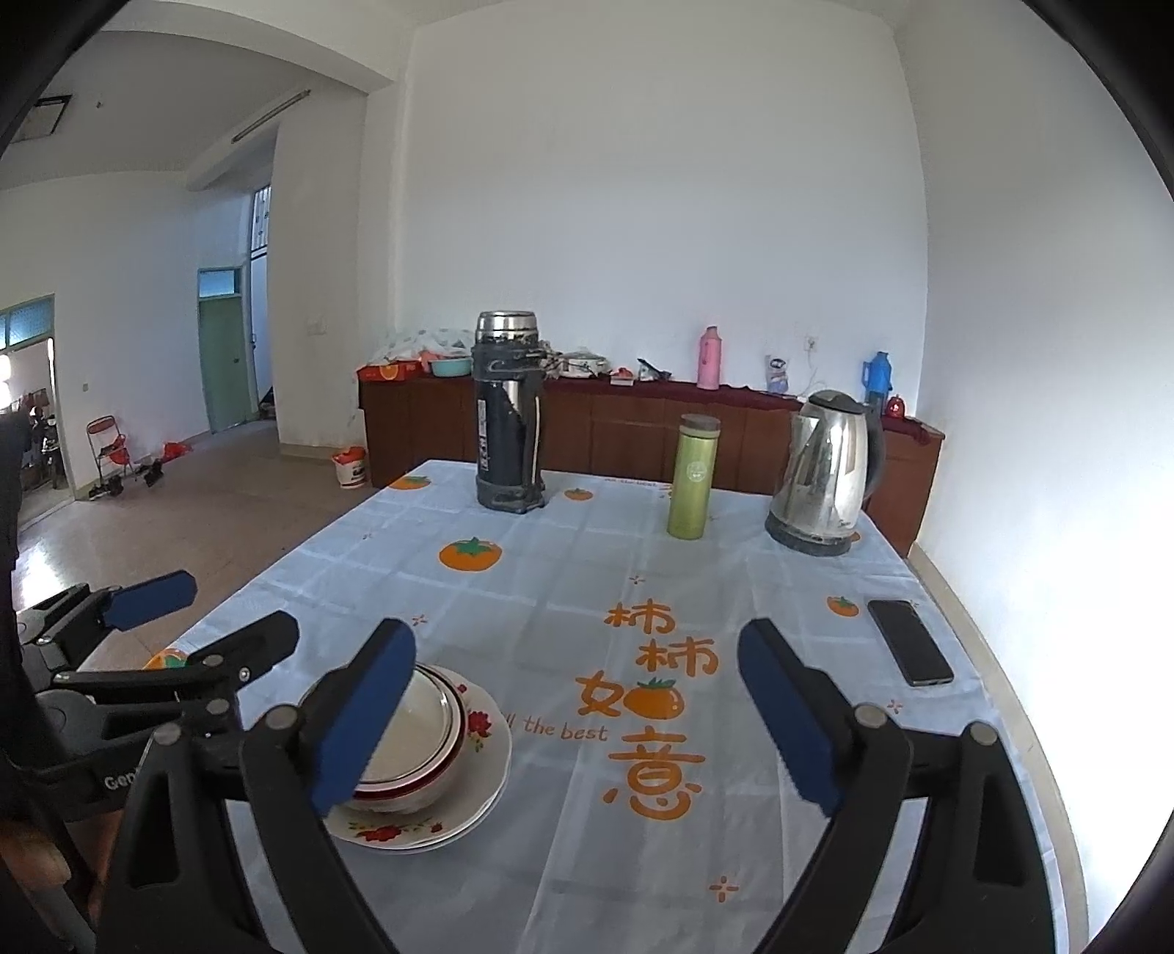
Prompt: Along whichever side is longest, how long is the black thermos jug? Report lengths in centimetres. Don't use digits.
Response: thirty-three centimetres

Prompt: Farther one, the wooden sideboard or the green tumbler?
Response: the wooden sideboard

